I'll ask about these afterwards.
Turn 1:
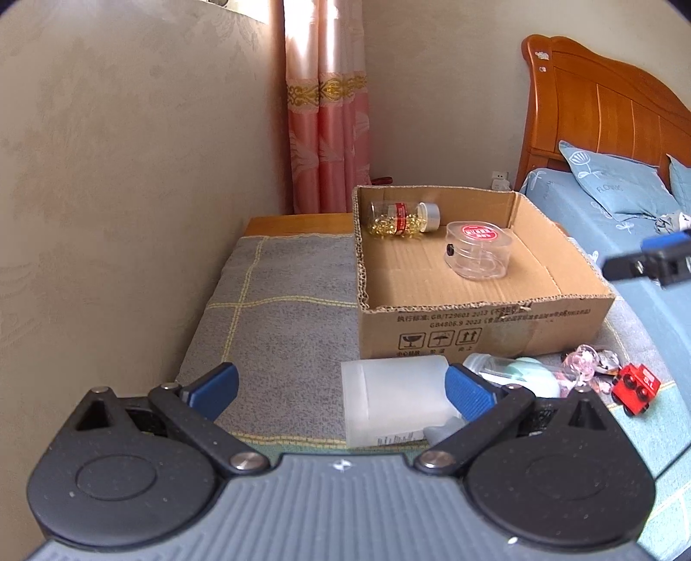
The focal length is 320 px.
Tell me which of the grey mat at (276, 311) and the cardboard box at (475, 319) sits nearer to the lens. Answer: In the comparison between the grey mat at (276, 311) and the cardboard box at (475, 319), the closer to the camera is the cardboard box.
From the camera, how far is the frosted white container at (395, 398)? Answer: The frosted white container at (395, 398) lies at roughly 21.2 centimeters from the camera.
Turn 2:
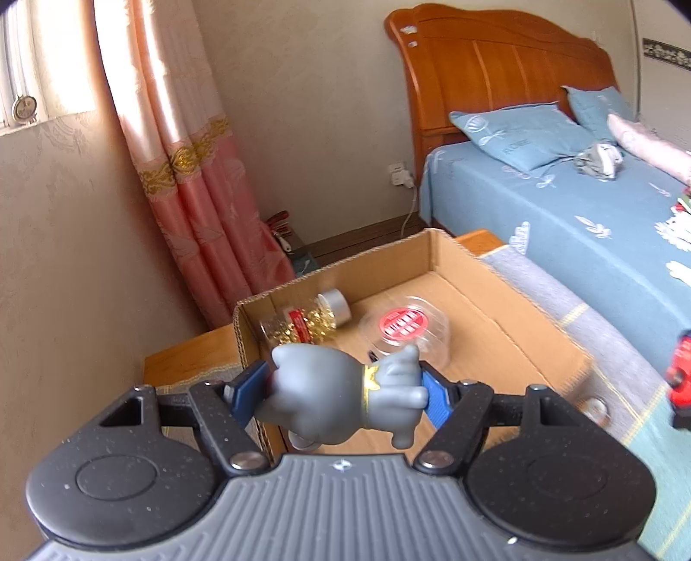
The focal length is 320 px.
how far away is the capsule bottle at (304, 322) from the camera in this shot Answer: The z-distance from the camera to the capsule bottle at (304, 322) is 32.3 centimeters.
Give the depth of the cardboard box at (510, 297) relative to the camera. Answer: The depth of the cardboard box at (510, 297) is 28.0 centimeters.
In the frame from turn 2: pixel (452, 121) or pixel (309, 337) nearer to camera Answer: Of pixel (452, 121) and pixel (309, 337), nearest the camera position is pixel (309, 337).
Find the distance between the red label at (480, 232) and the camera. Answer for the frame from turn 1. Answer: The red label at (480, 232) sits 34.7 centimeters from the camera.
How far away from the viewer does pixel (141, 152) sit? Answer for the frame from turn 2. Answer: Pixel (141, 152) lies at roughly 44.9 centimeters from the camera.
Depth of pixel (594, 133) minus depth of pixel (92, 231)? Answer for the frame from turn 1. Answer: Relative to pixel (92, 231), pixel (594, 133) is further back by 78.4 centimeters.
